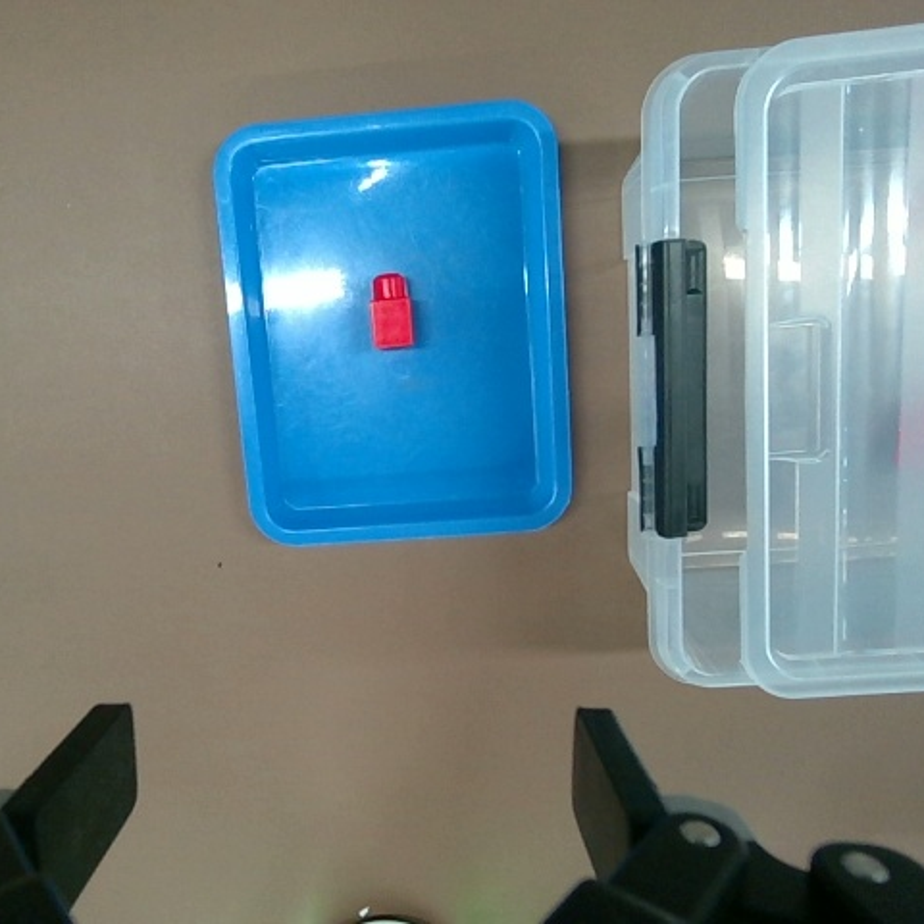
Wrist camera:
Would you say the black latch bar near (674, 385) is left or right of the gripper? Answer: right
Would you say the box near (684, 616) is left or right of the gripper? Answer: right
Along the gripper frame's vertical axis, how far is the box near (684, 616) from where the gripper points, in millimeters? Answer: 64 millimeters down
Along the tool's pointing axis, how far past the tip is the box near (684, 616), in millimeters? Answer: 326 millimeters
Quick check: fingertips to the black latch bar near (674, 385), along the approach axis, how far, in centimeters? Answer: 28.8 centimeters
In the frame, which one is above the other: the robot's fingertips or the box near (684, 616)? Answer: the box near (684, 616)
